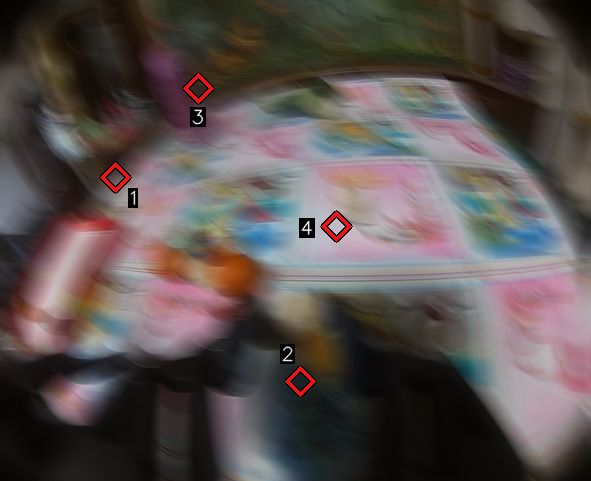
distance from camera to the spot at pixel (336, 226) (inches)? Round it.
7
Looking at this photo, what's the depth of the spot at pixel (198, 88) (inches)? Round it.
42
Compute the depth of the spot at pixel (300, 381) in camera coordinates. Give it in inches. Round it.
4
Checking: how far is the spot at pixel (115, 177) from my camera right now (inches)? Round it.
59
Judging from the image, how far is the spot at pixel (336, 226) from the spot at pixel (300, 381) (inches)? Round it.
5
